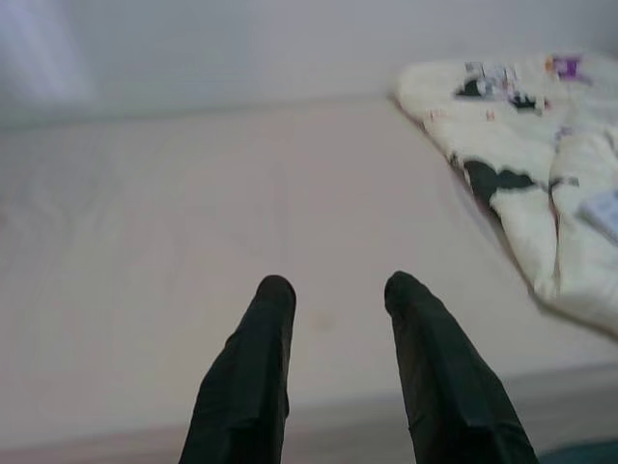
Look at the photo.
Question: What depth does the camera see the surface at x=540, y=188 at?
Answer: 657 millimetres

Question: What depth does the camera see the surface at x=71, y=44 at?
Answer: 924 millimetres

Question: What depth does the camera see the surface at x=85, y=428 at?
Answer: 449 millimetres

